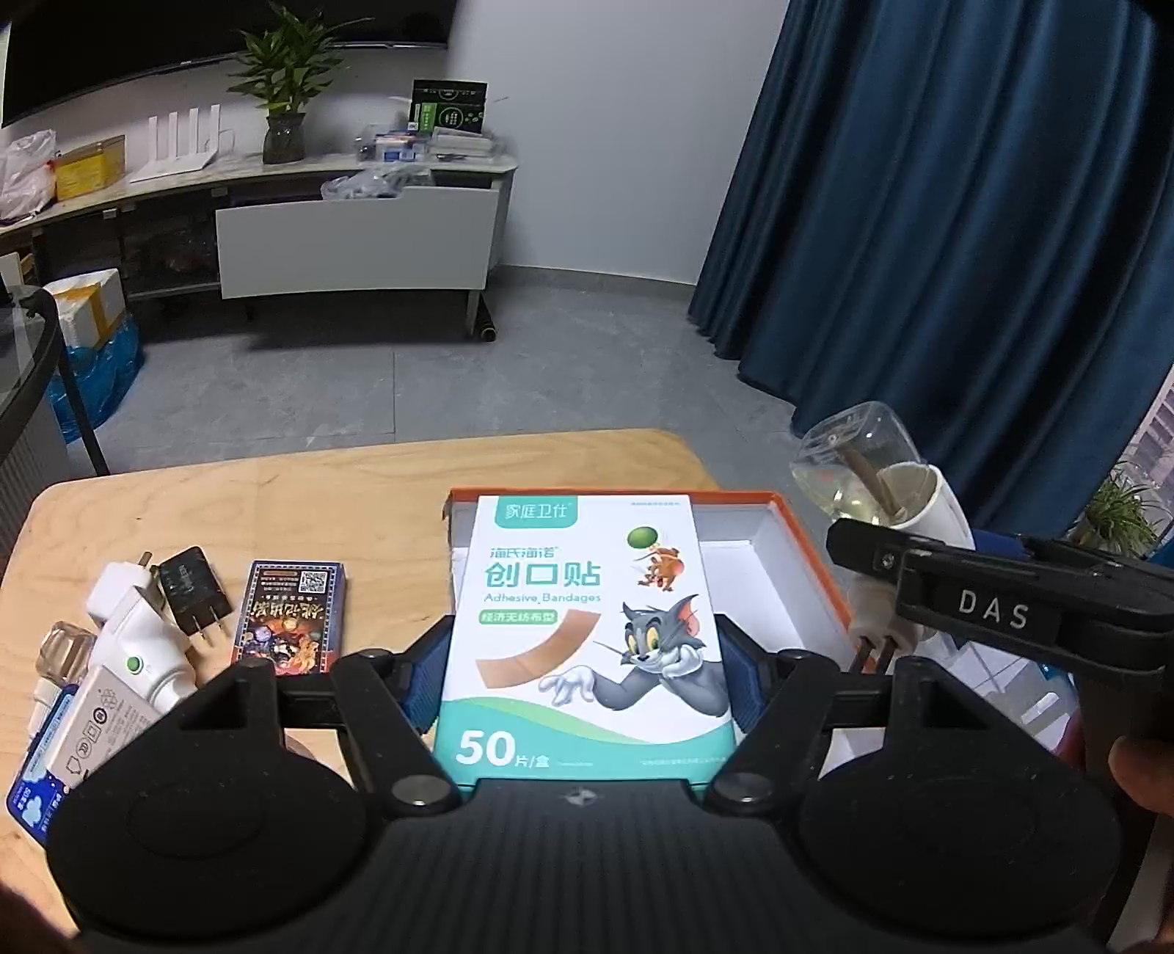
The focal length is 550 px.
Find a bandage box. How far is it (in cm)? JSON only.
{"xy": [580, 624], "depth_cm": 13.5}
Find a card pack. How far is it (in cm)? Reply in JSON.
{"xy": [290, 617], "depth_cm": 25.9}
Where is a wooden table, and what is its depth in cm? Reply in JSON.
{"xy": [367, 500], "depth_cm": 35.8}
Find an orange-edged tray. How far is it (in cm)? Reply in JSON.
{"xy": [811, 566], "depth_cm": 33.7}
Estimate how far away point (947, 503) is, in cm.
16.3
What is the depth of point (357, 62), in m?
0.99
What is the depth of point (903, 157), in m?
0.90
